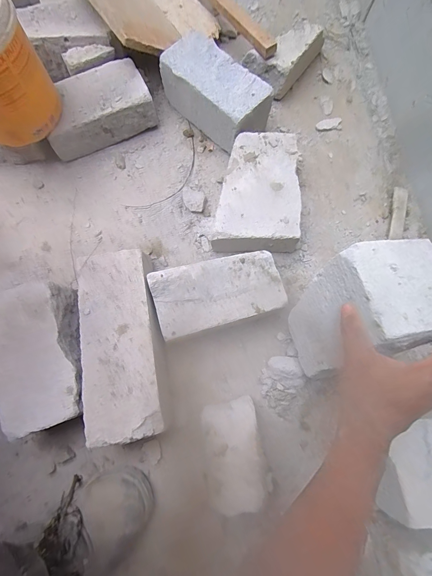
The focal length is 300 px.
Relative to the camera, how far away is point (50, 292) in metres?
0.425

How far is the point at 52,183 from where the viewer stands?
58.7 cm

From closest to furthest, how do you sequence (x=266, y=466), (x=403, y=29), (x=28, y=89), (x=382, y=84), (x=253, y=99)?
(x=266, y=466)
(x=28, y=89)
(x=253, y=99)
(x=403, y=29)
(x=382, y=84)

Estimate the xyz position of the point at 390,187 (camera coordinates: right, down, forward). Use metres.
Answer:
(0.355, -0.204, 0.607)

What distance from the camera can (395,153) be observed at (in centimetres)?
62.3

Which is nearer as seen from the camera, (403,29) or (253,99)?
(253,99)

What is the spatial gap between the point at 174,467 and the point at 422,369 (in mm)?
373

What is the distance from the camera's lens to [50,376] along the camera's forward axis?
39.6cm

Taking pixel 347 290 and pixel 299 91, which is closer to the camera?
pixel 347 290

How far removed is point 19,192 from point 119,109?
0.252 meters

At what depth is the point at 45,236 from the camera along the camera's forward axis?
0.564m

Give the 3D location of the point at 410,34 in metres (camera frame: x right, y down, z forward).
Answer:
(0.366, -0.479, 0.563)

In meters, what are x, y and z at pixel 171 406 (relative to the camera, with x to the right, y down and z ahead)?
(-0.070, 0.188, 0.474)

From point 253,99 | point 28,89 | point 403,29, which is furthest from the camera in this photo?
point 403,29

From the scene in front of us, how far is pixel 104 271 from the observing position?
43.9 centimetres

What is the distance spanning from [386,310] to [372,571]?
437 mm

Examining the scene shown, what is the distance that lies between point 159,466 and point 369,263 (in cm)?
41.8

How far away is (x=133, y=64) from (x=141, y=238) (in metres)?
0.340

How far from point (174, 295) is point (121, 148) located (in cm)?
36.2

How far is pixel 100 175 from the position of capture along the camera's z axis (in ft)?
1.953

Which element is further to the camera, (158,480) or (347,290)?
(158,480)

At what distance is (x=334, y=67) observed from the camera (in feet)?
2.256

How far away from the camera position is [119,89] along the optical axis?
54.6 cm
